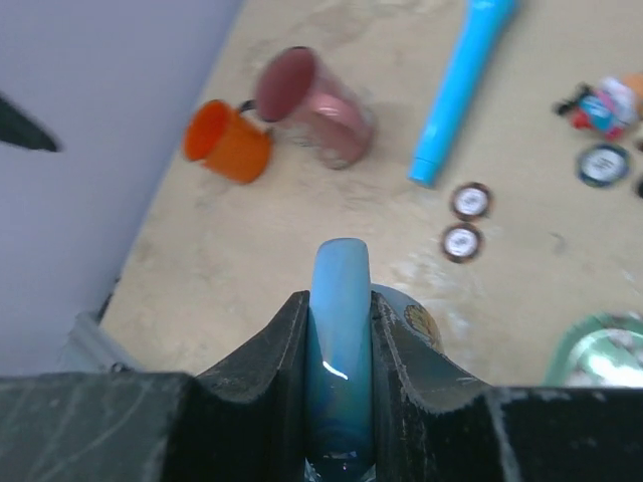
pixel (324, 71) depth from viewpoint = 17 inches.
relative depth pixel (6, 193) wrt pixel (233, 337) = 4 inches.
range to pixel (478, 187) = 16 inches.
measured depth of the pink mug at (316, 105) = 16 inches.
range to pixel (236, 137) = 22 inches.
depth at pixel (165, 70) = 30 inches.
pixel (370, 421) z distance from camera = 4 inches.
